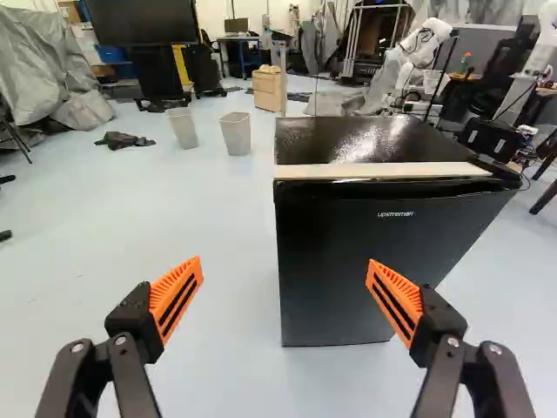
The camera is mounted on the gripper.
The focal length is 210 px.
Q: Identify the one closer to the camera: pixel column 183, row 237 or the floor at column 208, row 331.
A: Between the floor at column 208, row 331 and pixel column 183, row 237, the nearer to the camera turns out to be the floor at column 208, row 331.
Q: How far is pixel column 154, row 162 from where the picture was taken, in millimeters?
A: Pixel column 154, row 162 is at a depth of 2153 mm.
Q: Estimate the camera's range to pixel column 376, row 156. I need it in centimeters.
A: Seen from the camera, pixel column 376, row 156 lies at a depth of 46.2 cm.
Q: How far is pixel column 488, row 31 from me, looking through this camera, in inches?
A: From where the picture was taken, pixel column 488, row 31 is about 86.4 in away.
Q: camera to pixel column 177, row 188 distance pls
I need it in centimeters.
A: Pixel column 177, row 188 appears at a camera distance of 177.1 cm.
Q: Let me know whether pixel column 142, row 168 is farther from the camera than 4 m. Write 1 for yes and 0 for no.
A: 0
